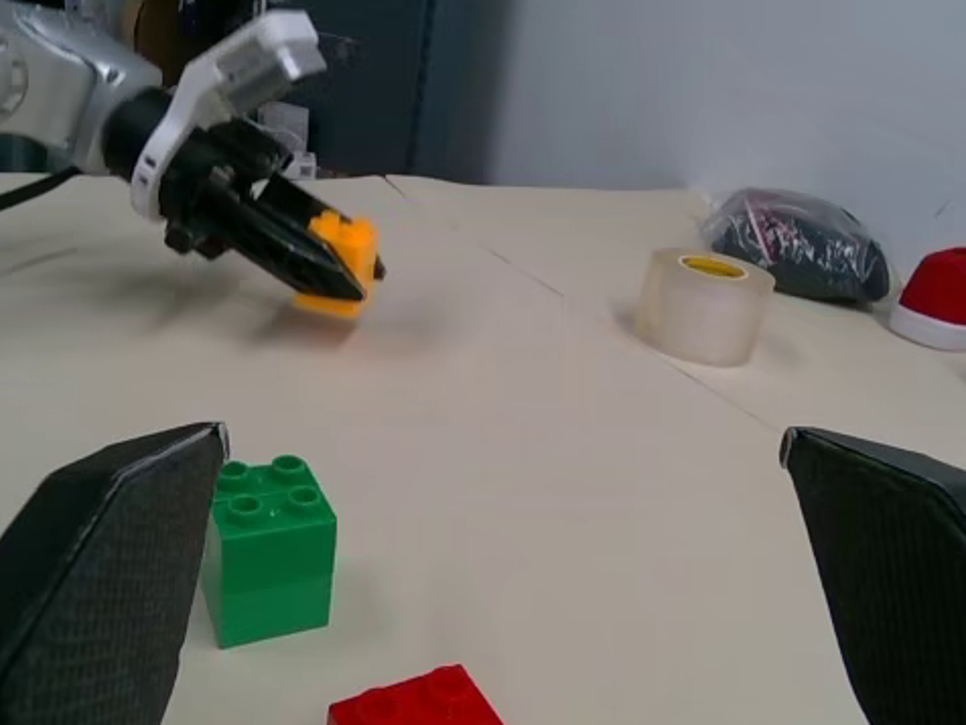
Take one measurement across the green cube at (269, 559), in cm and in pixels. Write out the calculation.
True size ≈ 4.7 cm
Endpoints: (269, 466), (269, 636)
Apparent size = 636 − 466 = 170 px
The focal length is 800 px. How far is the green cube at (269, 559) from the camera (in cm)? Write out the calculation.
Depth = focal length × true size / apparent size = 800 × 4.7 / 170 = 22.1 cm
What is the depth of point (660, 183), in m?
0.963
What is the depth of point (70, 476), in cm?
7.5
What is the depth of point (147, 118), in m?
0.365
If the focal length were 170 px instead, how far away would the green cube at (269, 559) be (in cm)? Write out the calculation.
Depth = focal length × true size / apparent size = 170 × 4.7 / 170 = 4.7 cm
